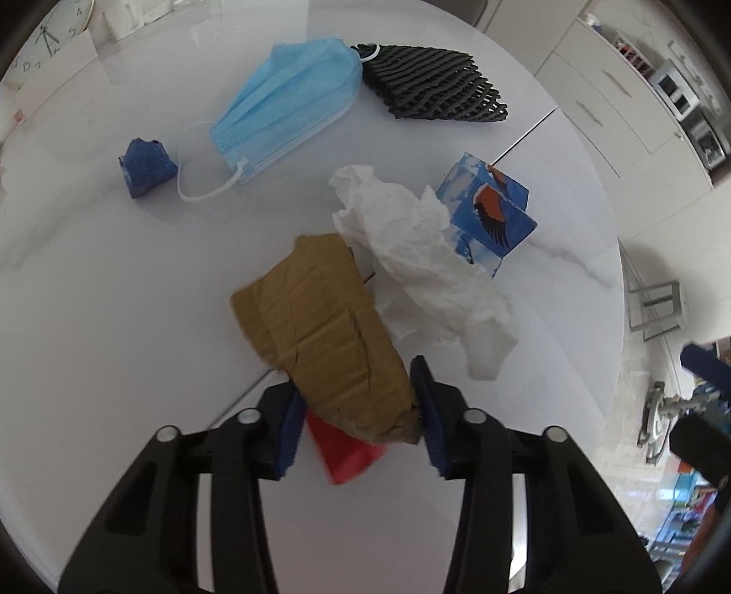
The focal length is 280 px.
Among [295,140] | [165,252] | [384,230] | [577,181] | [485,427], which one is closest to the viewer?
[485,427]

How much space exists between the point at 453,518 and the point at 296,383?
121mm

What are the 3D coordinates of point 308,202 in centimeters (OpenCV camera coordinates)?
(-2.9, -5.3, 15.0)

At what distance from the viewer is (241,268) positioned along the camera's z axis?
0.441ft

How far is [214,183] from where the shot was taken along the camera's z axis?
0.145 m

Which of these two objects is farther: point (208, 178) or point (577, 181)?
point (577, 181)

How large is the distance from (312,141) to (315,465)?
7.40 inches

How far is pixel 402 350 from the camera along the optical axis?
0.442 ft

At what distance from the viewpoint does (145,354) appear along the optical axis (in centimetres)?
11.4

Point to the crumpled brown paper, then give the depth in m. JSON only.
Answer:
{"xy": [320, 337], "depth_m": 0.085}

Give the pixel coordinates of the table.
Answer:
(114, 320)

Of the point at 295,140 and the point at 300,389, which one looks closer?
the point at 300,389

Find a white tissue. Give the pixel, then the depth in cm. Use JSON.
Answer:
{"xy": [421, 256], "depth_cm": 8.9}

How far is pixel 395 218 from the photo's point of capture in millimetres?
94

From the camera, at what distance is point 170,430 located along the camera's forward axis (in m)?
0.064

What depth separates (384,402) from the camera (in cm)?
8.1

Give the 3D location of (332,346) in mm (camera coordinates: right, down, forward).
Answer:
(-8, 15, 84)

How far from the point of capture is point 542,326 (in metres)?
0.152

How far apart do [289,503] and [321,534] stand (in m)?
0.025

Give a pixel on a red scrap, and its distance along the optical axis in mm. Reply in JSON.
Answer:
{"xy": [346, 456], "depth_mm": 105}

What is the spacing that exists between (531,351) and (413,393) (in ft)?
0.345
